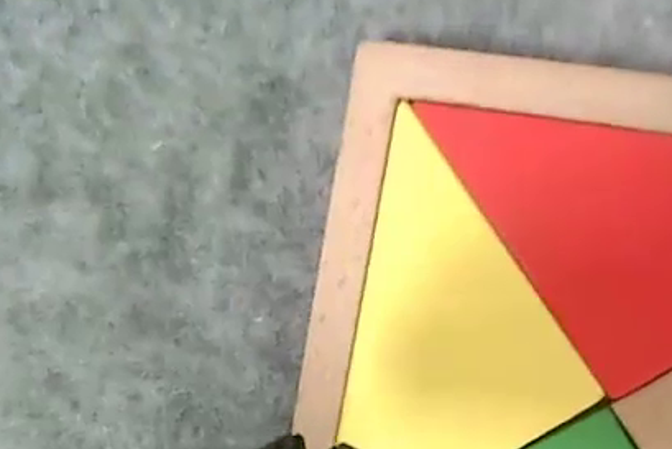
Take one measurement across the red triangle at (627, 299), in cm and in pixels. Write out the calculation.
True size ≈ 5.1 cm
Edge pixels: (614, 397), (650, 131)
Size in the image = √((650 − 614)² + (397 − 131)²) = 268 px
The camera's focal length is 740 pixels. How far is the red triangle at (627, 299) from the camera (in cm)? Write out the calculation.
Distance = focal length × true size / size in the image = 740 × 5.1 / 268 = 14.1 cm
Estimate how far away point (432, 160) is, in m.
0.154
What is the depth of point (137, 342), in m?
0.188
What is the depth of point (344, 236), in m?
0.162
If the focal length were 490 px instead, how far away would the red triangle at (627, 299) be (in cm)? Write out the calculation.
Distance = focal length × true size / size in the image = 490 × 5.1 / 268 = 9.3 cm
